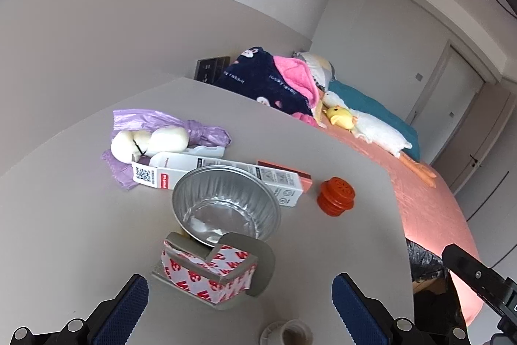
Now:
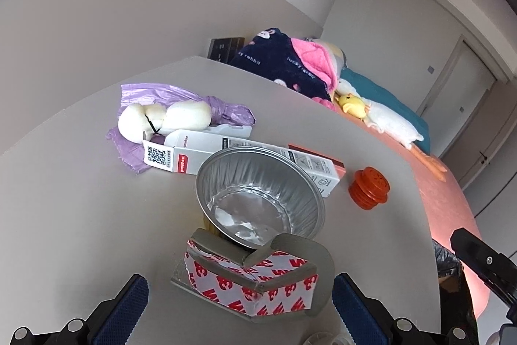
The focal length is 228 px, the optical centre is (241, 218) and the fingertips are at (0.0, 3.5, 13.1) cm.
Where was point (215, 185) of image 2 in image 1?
[191, 199]
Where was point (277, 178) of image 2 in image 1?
[244, 191]
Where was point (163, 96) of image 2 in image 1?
[149, 120]
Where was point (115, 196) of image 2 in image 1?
[109, 208]
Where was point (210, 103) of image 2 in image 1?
[190, 126]
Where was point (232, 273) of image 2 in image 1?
[200, 268]
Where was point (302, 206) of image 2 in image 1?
[264, 214]
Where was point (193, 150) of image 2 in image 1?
[172, 170]
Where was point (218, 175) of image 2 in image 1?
[193, 190]
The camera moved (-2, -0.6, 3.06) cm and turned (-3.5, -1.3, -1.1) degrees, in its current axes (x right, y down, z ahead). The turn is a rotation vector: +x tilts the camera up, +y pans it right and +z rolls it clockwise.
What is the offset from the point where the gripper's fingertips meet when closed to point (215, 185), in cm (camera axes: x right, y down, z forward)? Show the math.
In image 1: (191, 199)
Lens distortion: too large to triangulate
Depth by eye: about 15.9 cm
Right of the camera = (x - centre x) * depth / focal length = (215 - 241) * 15.9 / 228 = -1.8 cm
Down from the camera = (y - centre y) * depth / focal length = (185 - 218) * 15.9 / 228 = -2.3 cm
From the fingertips = (right, down, depth) - fingertips = (-1.8, -2.3, 15.9) - (0.0, 3.5, 13.1) = (-1.8, -5.8, 2.8) cm
If I closed now, would that point be between the fingertips? no
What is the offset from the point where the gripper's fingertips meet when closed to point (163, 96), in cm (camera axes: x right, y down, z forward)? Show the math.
In image 1: (149, 120)
Lens distortion: too large to triangulate
Depth by eye: about 20.1 cm
Right of the camera: about -8.1 cm
Down from the camera: about -12.7 cm
From the fingertips = (right, down, depth) - fingertips = (-8.1, -12.7, 20.1) - (0.0, 3.5, 13.1) = (-8.1, -16.2, 7.0) cm
If I closed now, would that point be between the fingertips? no
